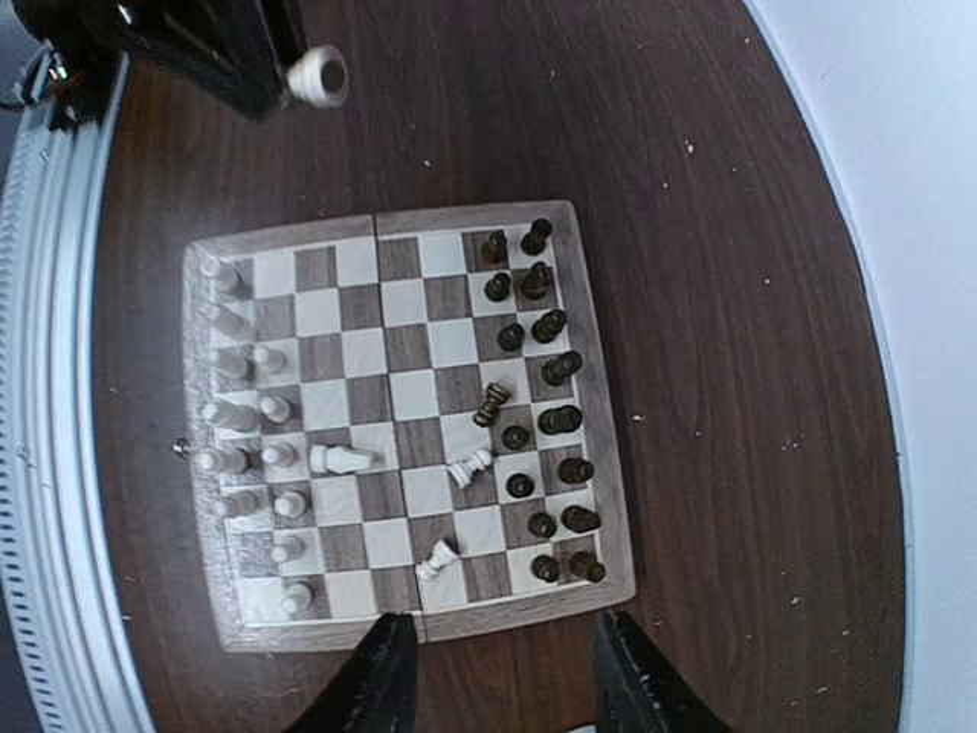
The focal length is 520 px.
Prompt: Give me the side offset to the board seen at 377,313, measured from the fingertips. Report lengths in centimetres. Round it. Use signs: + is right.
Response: -8

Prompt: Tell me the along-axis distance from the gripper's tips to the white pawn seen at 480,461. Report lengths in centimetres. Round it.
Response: 20

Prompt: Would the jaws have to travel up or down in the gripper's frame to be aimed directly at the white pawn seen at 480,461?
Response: down

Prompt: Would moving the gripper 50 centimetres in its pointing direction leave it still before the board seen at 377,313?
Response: No.

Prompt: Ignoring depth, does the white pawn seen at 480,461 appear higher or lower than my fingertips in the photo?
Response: Higher.

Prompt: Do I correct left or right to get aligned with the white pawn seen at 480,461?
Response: left

